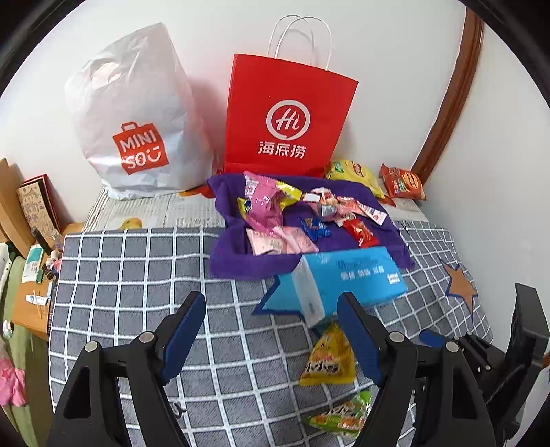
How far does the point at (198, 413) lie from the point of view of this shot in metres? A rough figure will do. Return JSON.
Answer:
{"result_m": 0.16}
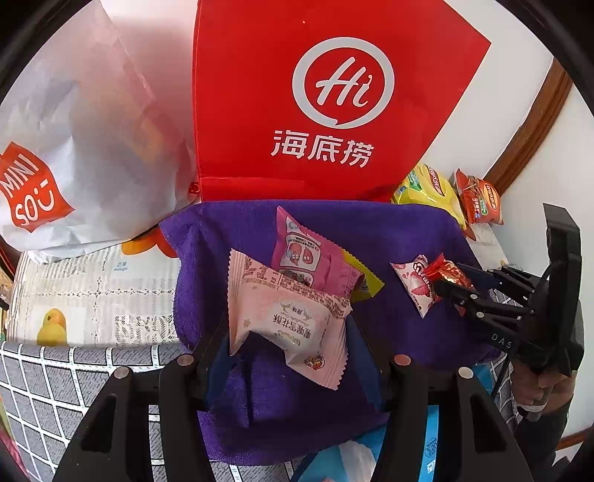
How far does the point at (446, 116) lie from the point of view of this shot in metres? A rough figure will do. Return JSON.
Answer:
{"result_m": 0.15}
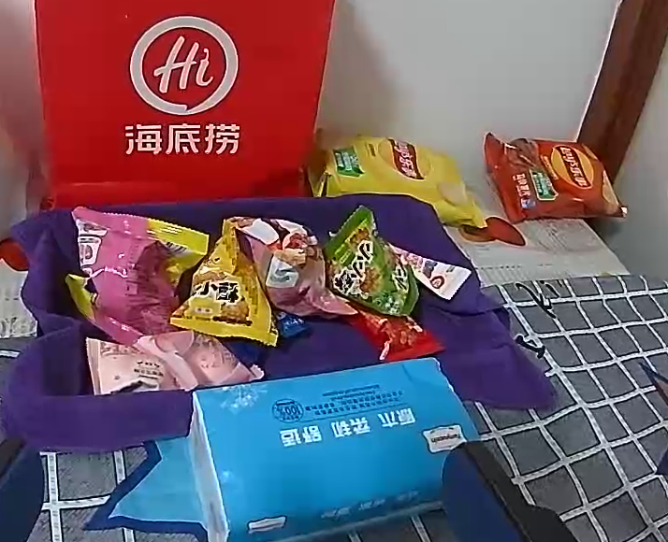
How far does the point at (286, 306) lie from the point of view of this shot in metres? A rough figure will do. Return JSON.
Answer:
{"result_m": 0.40}
